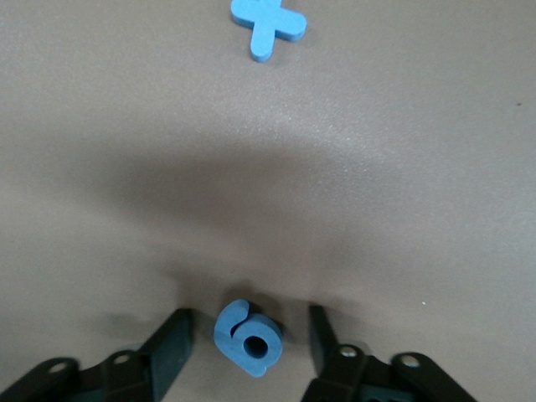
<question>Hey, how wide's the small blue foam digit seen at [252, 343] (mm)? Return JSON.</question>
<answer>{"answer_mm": 32}</answer>
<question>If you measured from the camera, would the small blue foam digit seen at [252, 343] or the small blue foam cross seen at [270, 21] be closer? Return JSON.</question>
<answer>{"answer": "small blue foam cross"}</answer>
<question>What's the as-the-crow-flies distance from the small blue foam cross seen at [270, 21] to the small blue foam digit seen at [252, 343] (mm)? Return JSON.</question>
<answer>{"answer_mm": 138}</answer>
